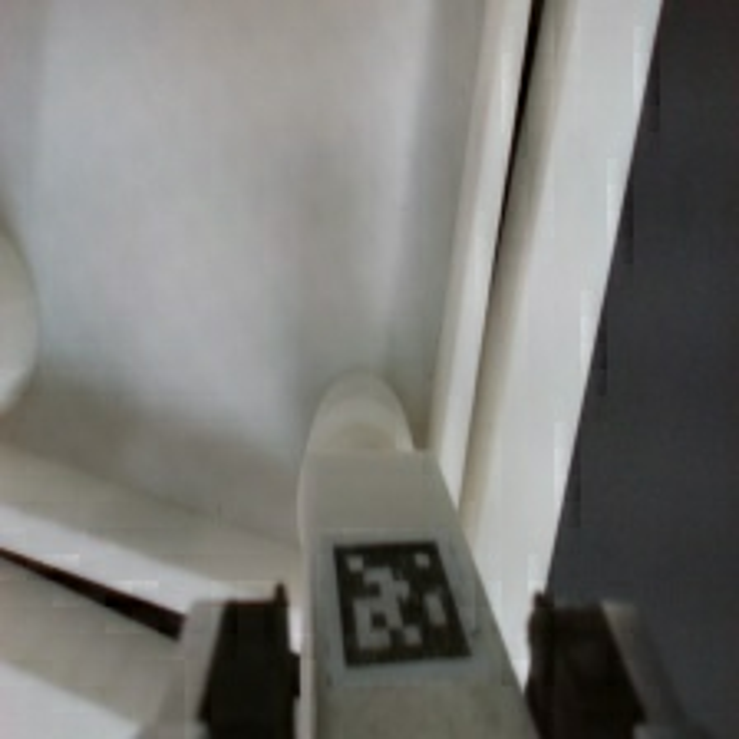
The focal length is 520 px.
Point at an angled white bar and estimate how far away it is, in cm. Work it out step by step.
Pixel: (572, 156)
Edges: (490, 318), (593, 339)
Size in pixels = sqrt((593 - 490)^2 + (339 - 318)^2) = 105 px
Physical size: about 2.7 cm
Distance from the camera = focal length * physical size / size in pixels = 520 * 2.7 / 105 = 13.4 cm
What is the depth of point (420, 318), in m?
0.161
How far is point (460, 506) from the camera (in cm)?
14.5
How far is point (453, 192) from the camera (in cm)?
15.9
